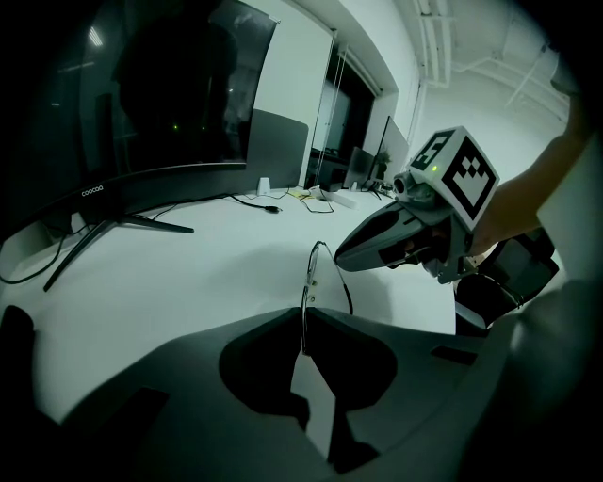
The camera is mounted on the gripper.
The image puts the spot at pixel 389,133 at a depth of 700 mm.
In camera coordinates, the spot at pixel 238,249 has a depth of 222 mm.
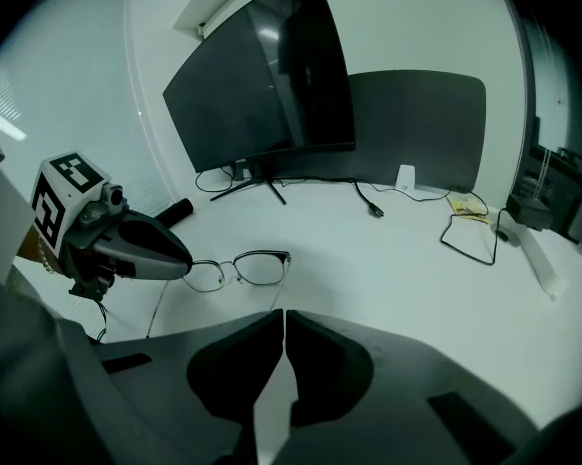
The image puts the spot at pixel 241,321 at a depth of 84 mm.
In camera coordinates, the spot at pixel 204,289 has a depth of 188 mm.
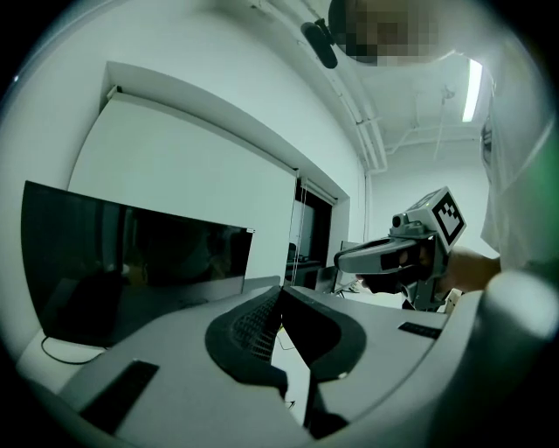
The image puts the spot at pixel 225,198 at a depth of 653 mm.
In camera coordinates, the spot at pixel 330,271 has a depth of 1058 mm.
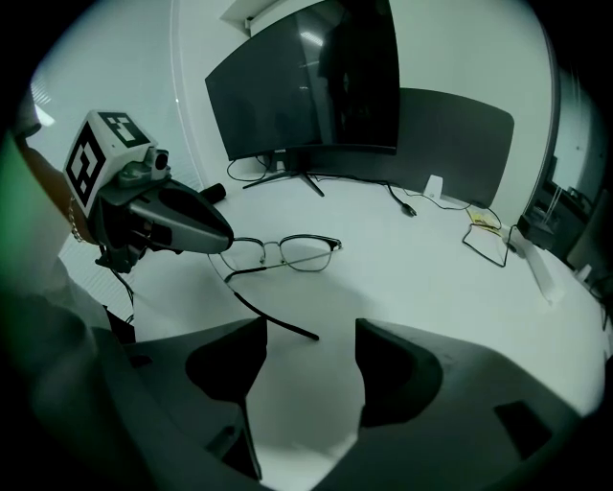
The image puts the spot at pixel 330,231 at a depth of 230 mm.
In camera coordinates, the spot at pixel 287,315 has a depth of 134 mm.
